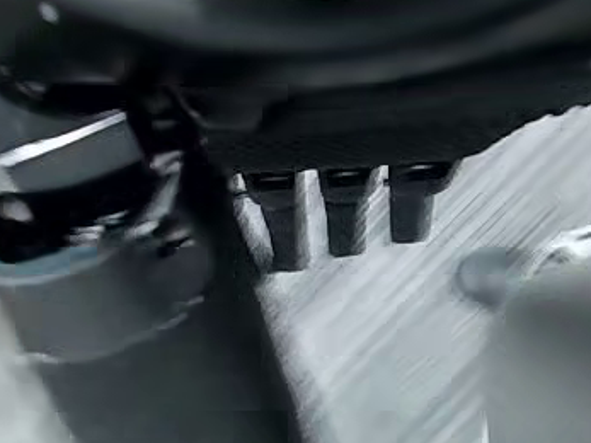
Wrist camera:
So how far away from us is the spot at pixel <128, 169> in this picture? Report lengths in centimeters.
5.5 cm.
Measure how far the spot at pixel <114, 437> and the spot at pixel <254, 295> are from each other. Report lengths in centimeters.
2.7 cm.
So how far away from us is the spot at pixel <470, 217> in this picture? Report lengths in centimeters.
56.2 cm.
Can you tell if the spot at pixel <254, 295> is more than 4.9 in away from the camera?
No.
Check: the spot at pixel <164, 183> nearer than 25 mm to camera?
No.
